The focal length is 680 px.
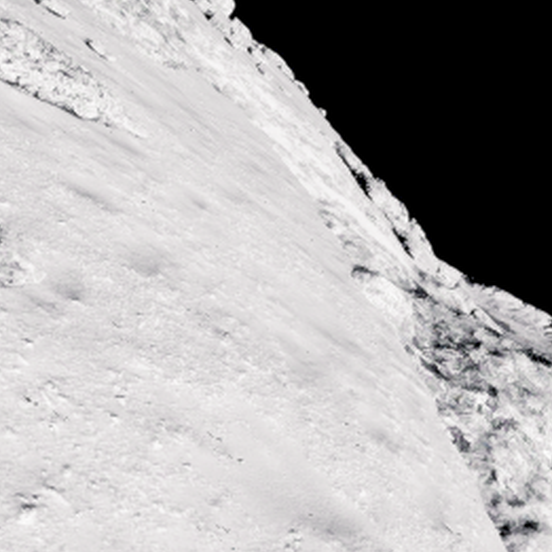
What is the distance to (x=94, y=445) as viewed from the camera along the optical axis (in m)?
4.72

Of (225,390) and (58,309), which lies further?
(225,390)

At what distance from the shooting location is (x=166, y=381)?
5892 millimetres

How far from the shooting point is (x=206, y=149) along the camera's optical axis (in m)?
12.6

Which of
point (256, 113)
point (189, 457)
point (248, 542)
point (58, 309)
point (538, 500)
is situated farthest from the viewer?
point (256, 113)

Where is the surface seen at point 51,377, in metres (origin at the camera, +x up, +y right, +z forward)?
(-0.76, -1.56, 5.03)

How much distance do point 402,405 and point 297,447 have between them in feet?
11.2

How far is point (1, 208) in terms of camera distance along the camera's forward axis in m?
6.46

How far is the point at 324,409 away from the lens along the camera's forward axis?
7.44m

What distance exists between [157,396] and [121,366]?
372 mm

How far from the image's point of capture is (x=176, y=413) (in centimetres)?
562

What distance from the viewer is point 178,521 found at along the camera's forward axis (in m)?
4.61

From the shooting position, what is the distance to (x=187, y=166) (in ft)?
36.1

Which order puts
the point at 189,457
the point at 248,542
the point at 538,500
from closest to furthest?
the point at 248,542 → the point at 189,457 → the point at 538,500

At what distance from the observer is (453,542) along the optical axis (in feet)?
22.6

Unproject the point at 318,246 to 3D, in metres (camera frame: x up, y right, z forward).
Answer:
(0.49, 0.86, 12.84)

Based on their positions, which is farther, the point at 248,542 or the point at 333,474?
the point at 333,474

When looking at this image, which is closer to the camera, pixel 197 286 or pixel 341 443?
pixel 341 443

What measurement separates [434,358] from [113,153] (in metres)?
6.53

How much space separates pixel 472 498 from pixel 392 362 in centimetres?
258

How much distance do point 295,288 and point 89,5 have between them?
7754 mm

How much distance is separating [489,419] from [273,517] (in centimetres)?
685

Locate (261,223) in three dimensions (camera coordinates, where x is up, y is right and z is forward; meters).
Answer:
(0.79, -0.17, 11.38)
